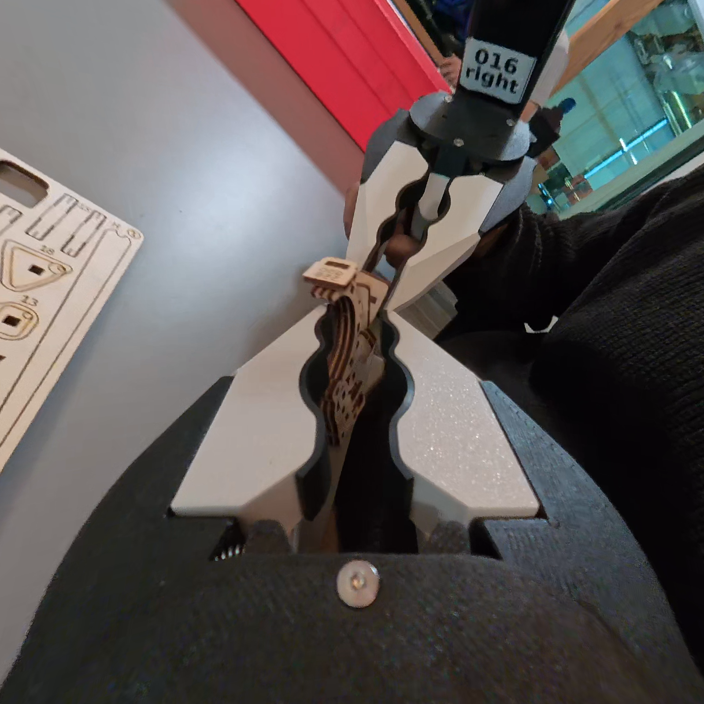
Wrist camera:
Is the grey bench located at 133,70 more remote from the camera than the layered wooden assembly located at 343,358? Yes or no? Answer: Yes
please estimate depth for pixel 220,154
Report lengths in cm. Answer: 22.0 cm
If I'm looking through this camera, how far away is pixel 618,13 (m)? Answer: 1.911 m
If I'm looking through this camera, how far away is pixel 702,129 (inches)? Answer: 107.2 in
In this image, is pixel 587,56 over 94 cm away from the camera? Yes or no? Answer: Yes
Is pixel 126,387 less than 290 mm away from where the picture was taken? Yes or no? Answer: Yes
